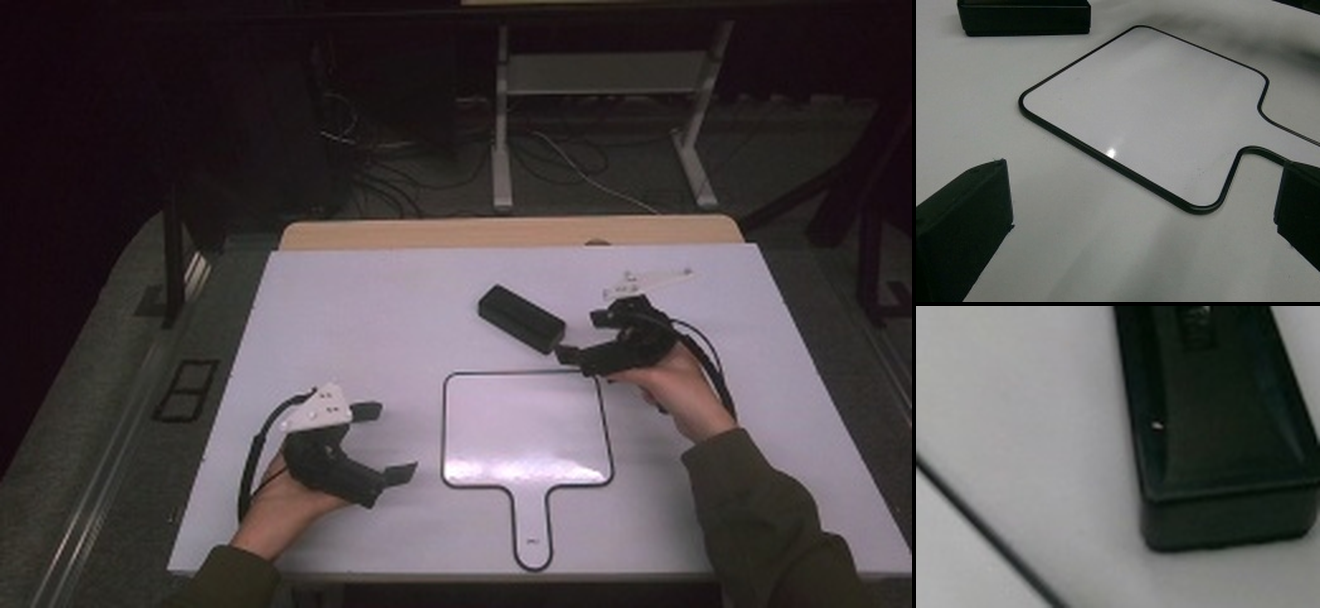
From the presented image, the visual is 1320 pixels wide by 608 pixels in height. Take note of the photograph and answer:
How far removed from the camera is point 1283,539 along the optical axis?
0.590ft

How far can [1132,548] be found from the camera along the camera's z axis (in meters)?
0.18

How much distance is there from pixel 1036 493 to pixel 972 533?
24mm

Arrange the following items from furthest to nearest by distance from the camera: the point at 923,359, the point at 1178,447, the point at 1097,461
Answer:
the point at 923,359 → the point at 1097,461 → the point at 1178,447

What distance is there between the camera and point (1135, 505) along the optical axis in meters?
0.19

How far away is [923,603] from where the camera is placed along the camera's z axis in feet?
0.57

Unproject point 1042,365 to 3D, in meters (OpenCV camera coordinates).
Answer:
(-0.027, -0.033, 0.226)

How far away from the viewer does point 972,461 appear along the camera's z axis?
0.20m

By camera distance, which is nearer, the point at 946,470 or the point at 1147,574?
the point at 1147,574

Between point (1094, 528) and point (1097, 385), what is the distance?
56 mm

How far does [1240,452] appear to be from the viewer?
0.17 m

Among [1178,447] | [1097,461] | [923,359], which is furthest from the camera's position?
[923,359]

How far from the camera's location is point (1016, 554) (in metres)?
0.18

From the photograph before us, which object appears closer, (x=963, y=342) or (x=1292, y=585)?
(x=1292, y=585)

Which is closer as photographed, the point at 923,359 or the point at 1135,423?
the point at 1135,423

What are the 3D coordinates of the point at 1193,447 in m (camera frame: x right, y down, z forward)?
(0.020, -0.003, 0.170)

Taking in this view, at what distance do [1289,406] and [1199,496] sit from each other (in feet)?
0.12

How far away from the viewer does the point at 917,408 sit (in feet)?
0.71

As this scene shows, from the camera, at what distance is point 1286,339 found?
8.84 inches

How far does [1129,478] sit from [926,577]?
67 millimetres

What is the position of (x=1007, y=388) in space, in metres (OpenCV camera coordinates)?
(-0.039, -0.024, 0.220)

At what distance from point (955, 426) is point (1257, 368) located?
3.96 inches
